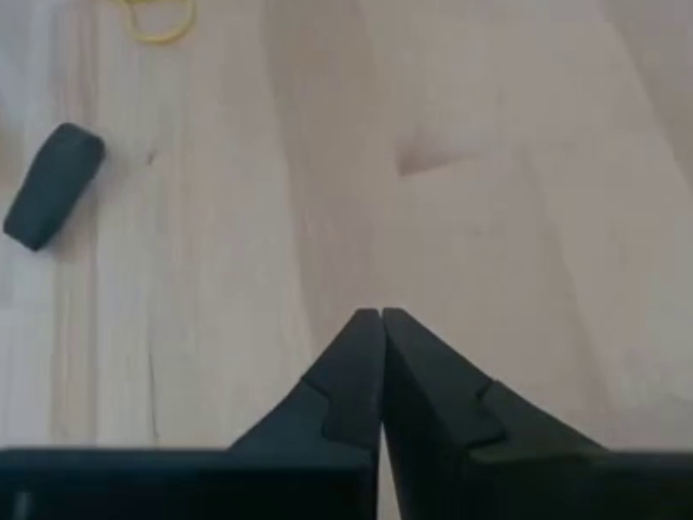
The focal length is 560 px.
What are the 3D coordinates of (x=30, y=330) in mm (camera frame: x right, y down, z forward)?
(-142, 32, 246)

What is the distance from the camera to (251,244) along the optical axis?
0.229 metres

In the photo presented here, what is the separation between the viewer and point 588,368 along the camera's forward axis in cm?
18.2

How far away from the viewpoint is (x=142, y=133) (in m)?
0.265

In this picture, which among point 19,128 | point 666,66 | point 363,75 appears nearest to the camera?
point 666,66

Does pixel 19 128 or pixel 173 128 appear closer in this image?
pixel 173 128

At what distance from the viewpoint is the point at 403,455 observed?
8.9 centimetres

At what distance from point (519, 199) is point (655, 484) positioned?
0.180 meters

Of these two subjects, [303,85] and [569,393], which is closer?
[569,393]

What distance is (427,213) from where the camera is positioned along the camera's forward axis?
0.213 meters

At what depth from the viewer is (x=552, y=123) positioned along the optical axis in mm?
211

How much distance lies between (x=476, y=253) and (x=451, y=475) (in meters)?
0.143

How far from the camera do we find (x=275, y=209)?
231mm

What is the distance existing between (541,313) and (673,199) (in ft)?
0.193

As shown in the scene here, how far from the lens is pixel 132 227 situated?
0.249 m

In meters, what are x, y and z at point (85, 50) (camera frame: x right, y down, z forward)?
(-0.142, -0.114, 0.296)

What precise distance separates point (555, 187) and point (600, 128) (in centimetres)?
2.8

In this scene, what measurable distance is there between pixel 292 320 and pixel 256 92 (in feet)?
0.359

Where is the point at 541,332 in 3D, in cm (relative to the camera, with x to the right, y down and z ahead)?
(6.5, 2.4, 18.9)

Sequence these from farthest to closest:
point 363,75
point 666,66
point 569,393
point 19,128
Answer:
point 19,128 → point 363,75 → point 666,66 → point 569,393

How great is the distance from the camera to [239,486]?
34mm

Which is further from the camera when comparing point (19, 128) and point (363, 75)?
point (19, 128)

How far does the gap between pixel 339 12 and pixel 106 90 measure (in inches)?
4.95
